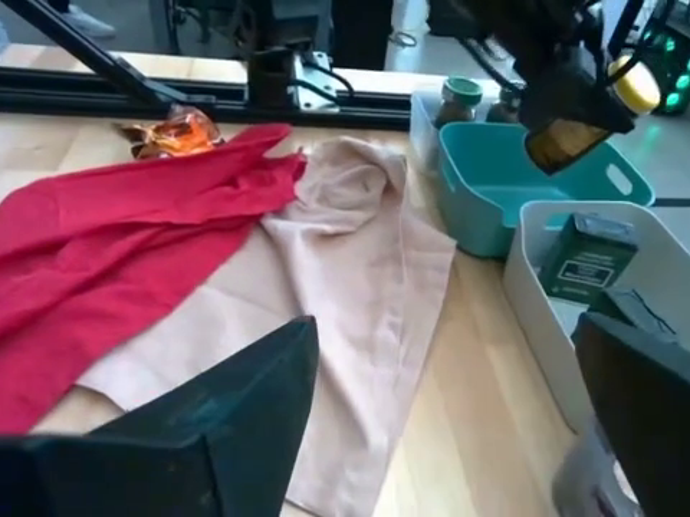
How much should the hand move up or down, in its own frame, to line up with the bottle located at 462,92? 0.046 meters up
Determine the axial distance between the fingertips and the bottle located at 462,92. 0.443 meters
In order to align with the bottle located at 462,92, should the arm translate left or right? Right
